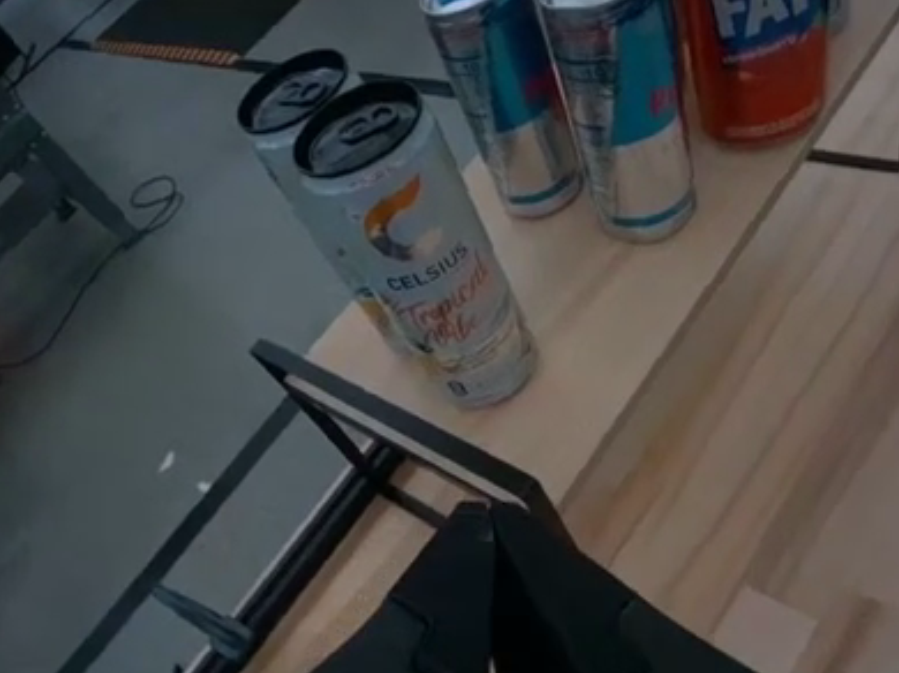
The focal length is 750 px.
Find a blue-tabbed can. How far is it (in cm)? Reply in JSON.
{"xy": [646, 215], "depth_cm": 38.4}
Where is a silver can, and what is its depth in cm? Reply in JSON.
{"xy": [376, 160], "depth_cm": 26.7}
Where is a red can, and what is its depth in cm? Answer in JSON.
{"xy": [754, 26], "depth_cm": 34.6}
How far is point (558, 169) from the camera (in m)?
0.419
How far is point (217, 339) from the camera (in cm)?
213.1
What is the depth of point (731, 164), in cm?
40.7
